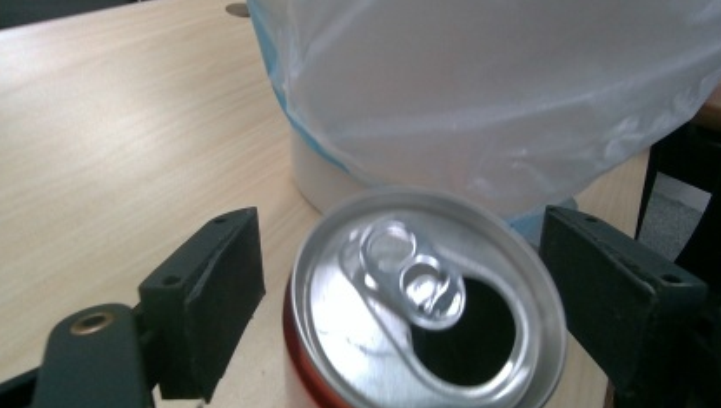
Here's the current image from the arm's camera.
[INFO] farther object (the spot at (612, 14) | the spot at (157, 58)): The spot at (157, 58)
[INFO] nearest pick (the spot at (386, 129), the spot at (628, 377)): The spot at (628, 377)
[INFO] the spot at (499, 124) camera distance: 16 cm
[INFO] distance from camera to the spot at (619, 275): 7 cm
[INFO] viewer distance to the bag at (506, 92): 15 cm
